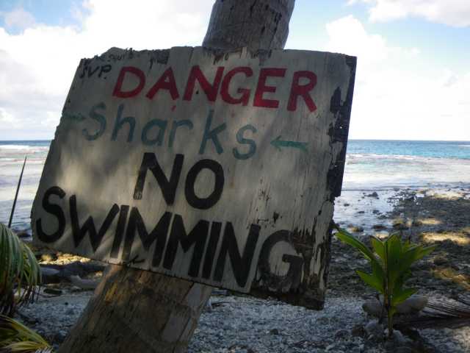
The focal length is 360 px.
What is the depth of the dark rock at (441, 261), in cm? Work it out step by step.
Edges: (433, 261), (448, 261)
Actual size ≈ 20.3 cm
Apparent size = 448 − 433 = 15 px
Distance = focal length × actual size / apparent size = 360 × 20.3 / 15 = 487.2 cm
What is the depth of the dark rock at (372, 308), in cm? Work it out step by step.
Edges: (362, 307), (382, 307)
Actual size ≈ 15.8 cm
Apparent size = 382 − 362 = 20 px
Distance = focal length × actual size / apparent size = 360 × 15.8 / 20 = 284.4 cm
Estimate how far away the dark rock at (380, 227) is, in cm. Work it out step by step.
Edges: (372, 228), (387, 228)
Actual size ≈ 31.3 cm
Apparent size = 387 − 372 = 15 px
Distance = focal length × actual size / apparent size = 360 × 31.3 / 15 = 751.2 cm
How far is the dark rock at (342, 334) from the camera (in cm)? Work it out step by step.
Edges: (335, 334), (350, 333)
Actual size ≈ 11.4 cm
Apparent size = √((350 − 335)² + (334 − 333)²) = 15 px
Distance = focal length × actual size / apparent size = 360 × 11.4 / 15 = 273.6 cm
